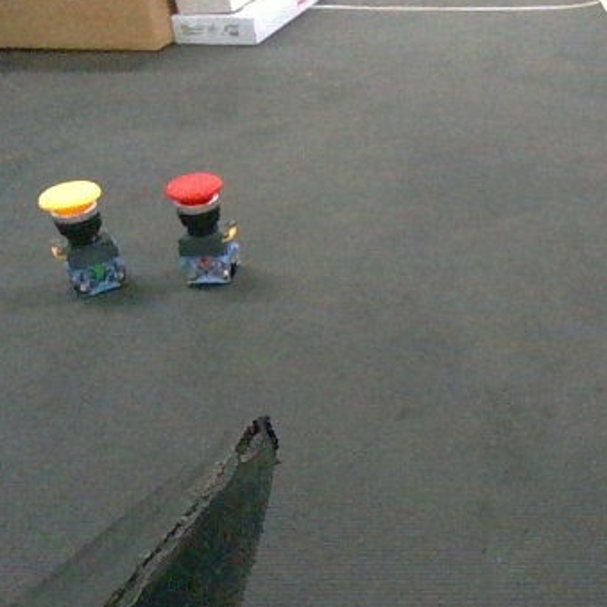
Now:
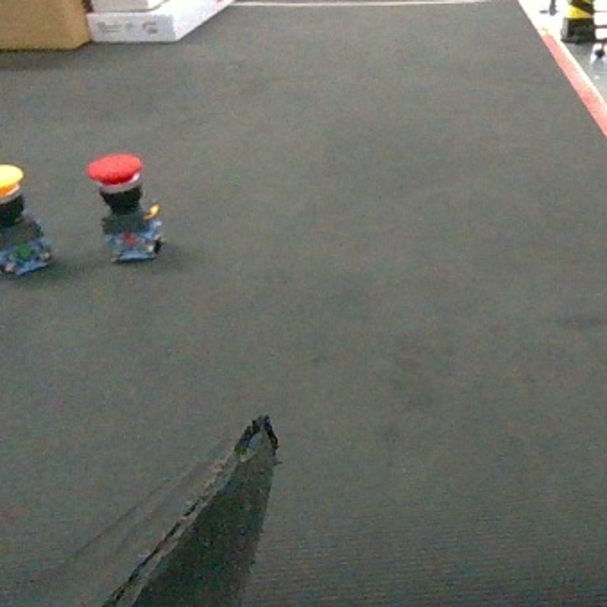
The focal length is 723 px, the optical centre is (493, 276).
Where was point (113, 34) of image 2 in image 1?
[196, 37]
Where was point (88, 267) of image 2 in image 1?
[162, 290]
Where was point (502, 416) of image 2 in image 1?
out of view
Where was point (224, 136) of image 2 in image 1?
[304, 148]
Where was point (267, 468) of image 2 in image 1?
on the gripper
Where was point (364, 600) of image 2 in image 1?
out of view
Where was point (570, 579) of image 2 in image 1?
out of view
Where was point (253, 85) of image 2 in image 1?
[333, 93]
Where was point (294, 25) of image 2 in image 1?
[374, 30]
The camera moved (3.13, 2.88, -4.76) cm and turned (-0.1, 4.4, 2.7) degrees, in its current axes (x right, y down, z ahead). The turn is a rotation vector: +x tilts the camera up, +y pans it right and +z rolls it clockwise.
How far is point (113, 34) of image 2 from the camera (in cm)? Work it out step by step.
Same point in image 1: (196, 37)
Lens distortion: small
Corrected for the turn = (196, 37) rotated by (0.1, -4.4, -2.7) degrees = (117, 43)
Shift in y = 43 − 34 = 9 px, too small to triangulate
Estimated depth ≈ 116.7 cm
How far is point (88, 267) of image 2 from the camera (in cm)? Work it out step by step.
Same point in image 1: (162, 290)
Lens distortion: small
Corrected for the turn = (162, 290) rotated by (0.1, -4.4, -2.7) degrees = (93, 307)
Shift in y = 307 − 267 = 40 px
Pixels from centre = 307 − 276 = 31 px
Depth = (focal length × move down − pixels from centre × move ahead) / shift = (723 × 2.88 − 31 × (-4.76)) / 40 = (2082.24 − (-147.56)) / 40 = 2229.8 / 40 = 55.7 cm
